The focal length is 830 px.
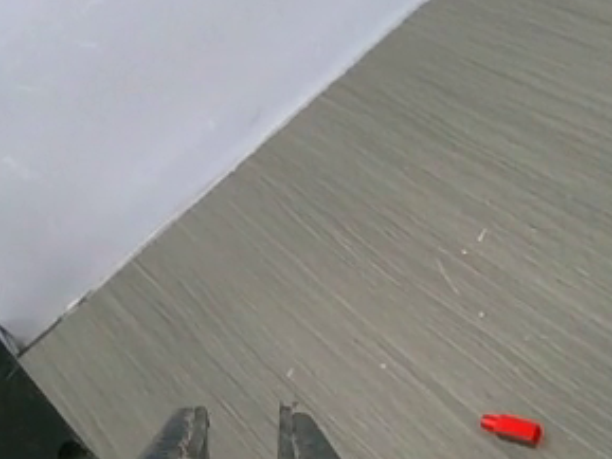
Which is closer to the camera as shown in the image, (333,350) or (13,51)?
(333,350)

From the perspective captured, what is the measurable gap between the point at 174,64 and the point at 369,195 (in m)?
0.220

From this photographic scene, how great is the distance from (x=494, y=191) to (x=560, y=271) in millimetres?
91

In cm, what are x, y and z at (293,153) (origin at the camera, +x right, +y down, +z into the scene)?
(-1.2, -6.5, 73.9)

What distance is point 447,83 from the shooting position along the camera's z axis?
71.4cm

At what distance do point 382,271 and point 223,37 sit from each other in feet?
0.935

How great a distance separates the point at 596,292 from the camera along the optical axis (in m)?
0.533

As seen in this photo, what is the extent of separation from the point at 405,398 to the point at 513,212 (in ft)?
0.520

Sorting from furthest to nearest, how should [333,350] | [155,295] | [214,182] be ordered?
[214,182] > [155,295] > [333,350]

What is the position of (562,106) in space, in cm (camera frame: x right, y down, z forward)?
(19.0, -9.0, 64.6)

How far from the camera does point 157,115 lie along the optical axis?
2.505 feet

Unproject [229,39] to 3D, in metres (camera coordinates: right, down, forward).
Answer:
(-0.070, -0.170, 0.771)

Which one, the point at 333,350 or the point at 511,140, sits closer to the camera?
the point at 333,350

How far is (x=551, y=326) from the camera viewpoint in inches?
20.88

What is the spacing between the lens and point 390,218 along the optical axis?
2.110 feet

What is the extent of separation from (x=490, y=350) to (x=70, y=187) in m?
0.407

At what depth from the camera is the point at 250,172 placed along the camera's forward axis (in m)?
0.746

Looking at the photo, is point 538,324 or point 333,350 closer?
point 538,324

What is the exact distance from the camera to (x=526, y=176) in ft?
2.026

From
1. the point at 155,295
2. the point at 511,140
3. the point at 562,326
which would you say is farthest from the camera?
the point at 155,295

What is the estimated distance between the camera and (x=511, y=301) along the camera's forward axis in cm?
55.4

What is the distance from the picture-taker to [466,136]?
26.27 inches

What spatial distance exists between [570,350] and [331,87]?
356mm
